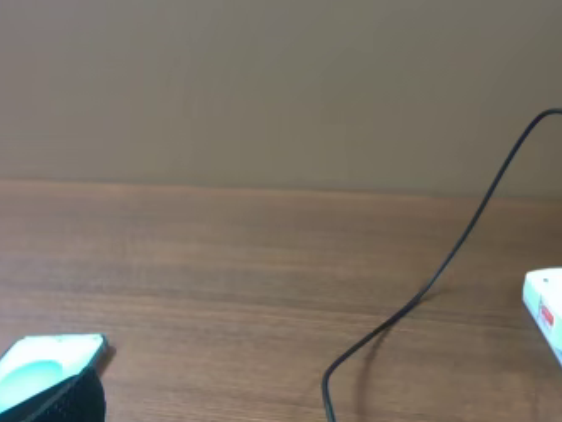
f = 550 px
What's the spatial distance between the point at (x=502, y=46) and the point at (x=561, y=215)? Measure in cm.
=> 18.3
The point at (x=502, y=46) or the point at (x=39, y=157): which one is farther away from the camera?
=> point at (x=39, y=157)
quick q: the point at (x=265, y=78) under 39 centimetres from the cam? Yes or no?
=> no
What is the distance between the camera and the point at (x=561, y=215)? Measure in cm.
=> 52.7
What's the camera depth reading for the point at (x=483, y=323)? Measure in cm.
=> 39.0
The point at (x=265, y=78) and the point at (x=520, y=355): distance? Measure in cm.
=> 39.1
